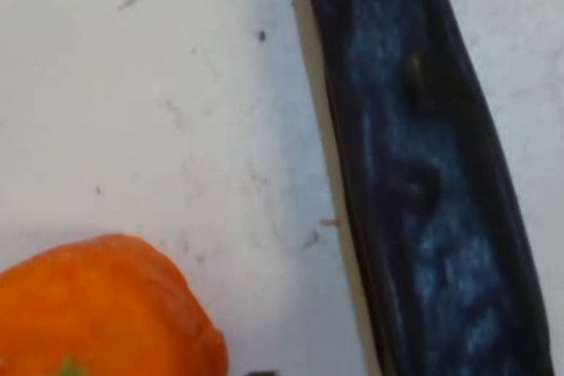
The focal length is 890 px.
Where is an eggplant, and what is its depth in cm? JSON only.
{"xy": [438, 235], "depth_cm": 20.1}
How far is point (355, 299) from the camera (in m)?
0.237
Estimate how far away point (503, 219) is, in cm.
20.3
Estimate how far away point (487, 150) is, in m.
0.206
